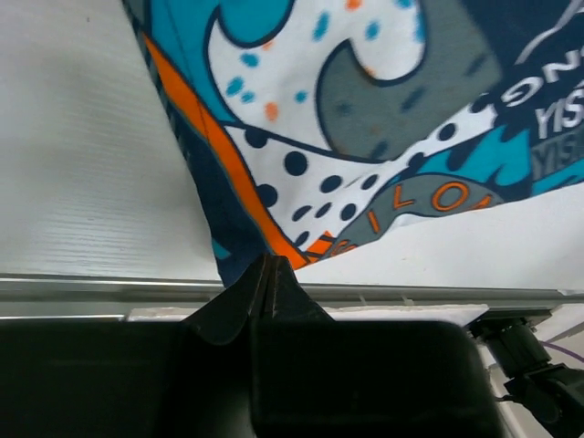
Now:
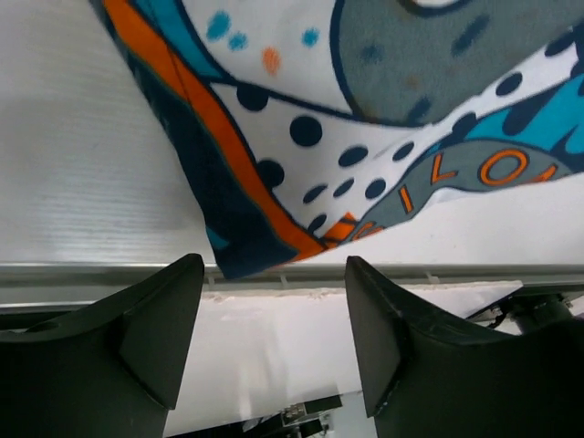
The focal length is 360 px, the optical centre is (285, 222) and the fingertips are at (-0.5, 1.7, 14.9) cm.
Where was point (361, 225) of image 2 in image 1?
[337, 242]
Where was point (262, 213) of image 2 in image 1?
[258, 228]
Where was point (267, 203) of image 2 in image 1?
[263, 220]
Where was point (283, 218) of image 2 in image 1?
[275, 233]
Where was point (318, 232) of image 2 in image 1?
[302, 246]
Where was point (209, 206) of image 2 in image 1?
[216, 222]
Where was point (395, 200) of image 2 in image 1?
[364, 221]
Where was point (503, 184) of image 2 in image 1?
[451, 210]
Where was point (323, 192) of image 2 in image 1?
[307, 212]
